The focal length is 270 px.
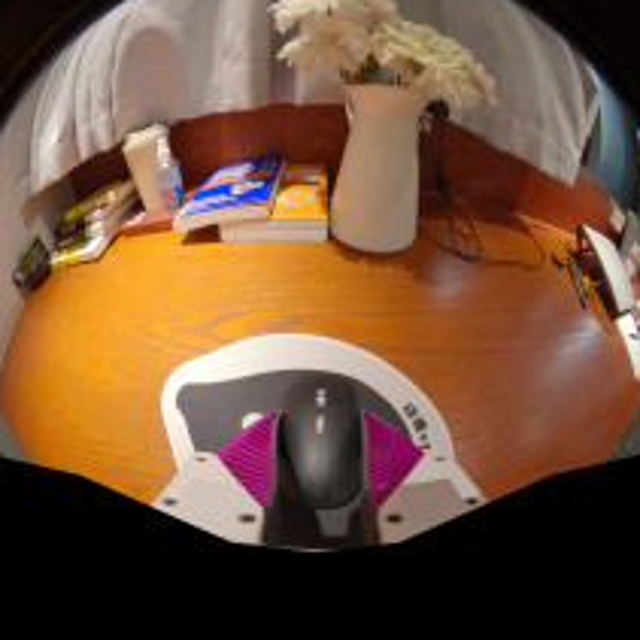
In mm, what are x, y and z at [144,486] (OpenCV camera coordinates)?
(-152, 148, 154)

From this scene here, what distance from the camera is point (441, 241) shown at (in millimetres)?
367

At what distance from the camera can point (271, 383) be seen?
0.738ft

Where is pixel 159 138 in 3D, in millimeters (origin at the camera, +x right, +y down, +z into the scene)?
(-261, -293, 289)

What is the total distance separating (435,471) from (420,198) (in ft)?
1.637

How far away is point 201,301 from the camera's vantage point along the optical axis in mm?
285

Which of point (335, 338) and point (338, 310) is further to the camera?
point (338, 310)

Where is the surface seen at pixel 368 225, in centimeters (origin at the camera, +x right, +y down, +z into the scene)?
(6.1, -11.7, 31.4)

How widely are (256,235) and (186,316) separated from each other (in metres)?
0.149

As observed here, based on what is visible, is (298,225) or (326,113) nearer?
(298,225)

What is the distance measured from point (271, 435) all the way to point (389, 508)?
7.1 centimetres

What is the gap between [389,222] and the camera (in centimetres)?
30.9

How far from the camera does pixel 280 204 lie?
34.9 cm

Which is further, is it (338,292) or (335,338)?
(338,292)

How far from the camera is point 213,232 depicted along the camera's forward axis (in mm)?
372

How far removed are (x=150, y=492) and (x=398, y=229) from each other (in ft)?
1.308

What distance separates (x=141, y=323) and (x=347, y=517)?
29.3 cm

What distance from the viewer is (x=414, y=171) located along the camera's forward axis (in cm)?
27.2

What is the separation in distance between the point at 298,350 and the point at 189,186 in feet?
1.415

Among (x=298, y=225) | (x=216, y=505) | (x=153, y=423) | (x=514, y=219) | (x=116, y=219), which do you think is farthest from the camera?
(x=514, y=219)

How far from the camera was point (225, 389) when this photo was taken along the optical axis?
21.9 centimetres

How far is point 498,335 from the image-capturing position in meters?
0.259

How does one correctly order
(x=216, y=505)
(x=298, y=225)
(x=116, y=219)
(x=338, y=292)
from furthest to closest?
(x=116, y=219)
(x=298, y=225)
(x=338, y=292)
(x=216, y=505)
